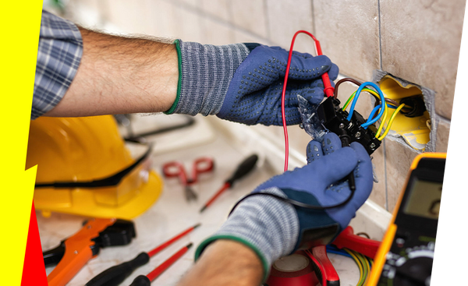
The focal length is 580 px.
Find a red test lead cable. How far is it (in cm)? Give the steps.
Pixel: (326, 88)
Edge pixels: (285, 171), (312, 35)
Size in pixels = √((312 - 285)² + (171 - 35)²) = 139 px
Real size ≈ 17.7 cm
Distance from the camera = focal length × real size / size in pixels = 580 × 17.7 / 139 = 73.9 cm
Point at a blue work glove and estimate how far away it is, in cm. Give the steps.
Pixel: (303, 188)
Edge pixels: (196, 258), (369, 158)
Size in pixels = √((369 - 196)² + (258 - 158)²) = 200 px
Real size ≈ 21.8 cm
Distance from the camera = focal length × real size / size in pixels = 580 × 21.8 / 200 = 63.2 cm
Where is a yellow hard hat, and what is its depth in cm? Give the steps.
Pixel: (88, 168)
Edge pixels: (29, 142), (155, 199)
Size in pixels = √((155 - 29)² + (199 - 142)²) = 138 px
Real size ≈ 24.2 cm
Distance from the camera = focal length × real size / size in pixels = 580 × 24.2 / 138 = 101.7 cm
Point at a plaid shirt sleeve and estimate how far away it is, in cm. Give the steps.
Pixel: (54, 61)
Edge pixels: (43, 114), (63, 19)
Size in pixels = √((63 - 43)² + (114 - 19)²) = 97 px
Real size ≈ 11.6 cm
Distance from the camera = focal length × real size / size in pixels = 580 × 11.6 / 97 = 69.4 cm
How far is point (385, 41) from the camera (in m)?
0.724
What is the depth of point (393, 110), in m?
0.762
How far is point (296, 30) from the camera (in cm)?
92.4
